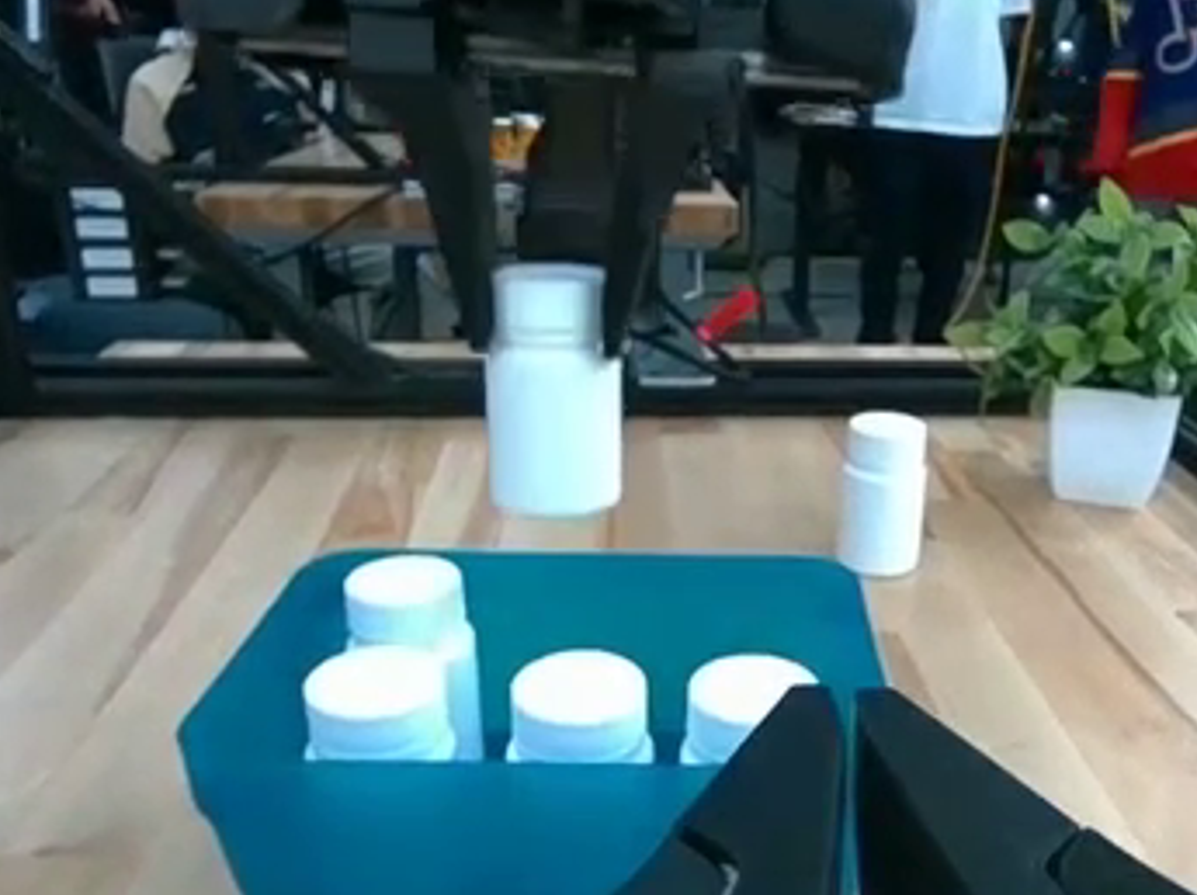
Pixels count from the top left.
**Question:** Taking x to grow rightward, would the offset dx = x_object - x_centre for the potted plant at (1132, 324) be positive or negative?
**Answer:** positive

**Question:** If you read the photo like a line of English text, does the potted plant come after or before the middle?
**Answer:** after

**Question:** Which way must the camera pan, right or left, for the teal basket at (393, 855) to leave the frame without ever passing the middle?
**Answer:** right

**Question:** Turning the image 90 degrees clockwise, in which half would the teal basket at (393, 855) land, top or bottom?
**Answer:** top

**Question:** Which half of the picture (left or right) would you mask so that the white pot at (1108, 424) stays visible?
**Answer:** left

